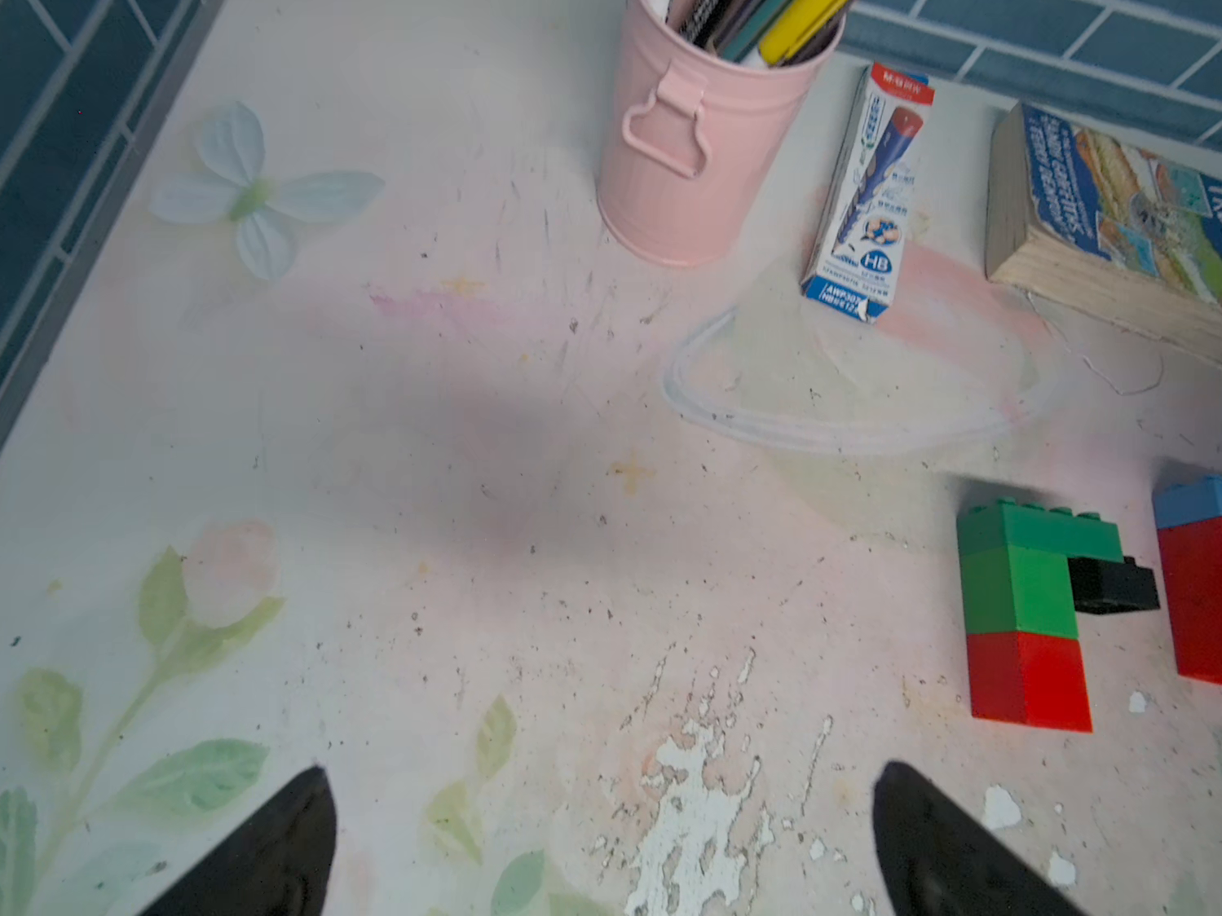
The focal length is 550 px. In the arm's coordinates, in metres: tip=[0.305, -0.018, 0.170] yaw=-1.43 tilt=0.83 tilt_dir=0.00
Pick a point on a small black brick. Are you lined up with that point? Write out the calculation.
Small black brick: at (1113, 587)
Going straight down, the gripper lands at: (546, 711)
Gap right in the picture ~ 0.277 m
Gap up in the picture ~ 0.051 m
Picture right, in the arm's axes = (cos(yaw), sin(yaw)) = (cos(-1.43), sin(-1.43)) = (0.140, -0.990)
Picture up, in the arm's axes = (-sin(yaw), cos(yaw)) = (0.990, 0.140)
Move = gap right * picture right + gap up * picture up = 0.277 * (0.140, -0.990) + 0.051 * (0.990, 0.140) = (0.089, -0.267) m
New position = tip + move = (0.305, -0.018) + (0.089, -0.267) = (0.394, -0.285) m
Length of the move = sqrt(0.089**2 + (-0.267)**2) = 0.281 m
Lined up (within 0.02 m)? 0.281 >= 0.02, so no
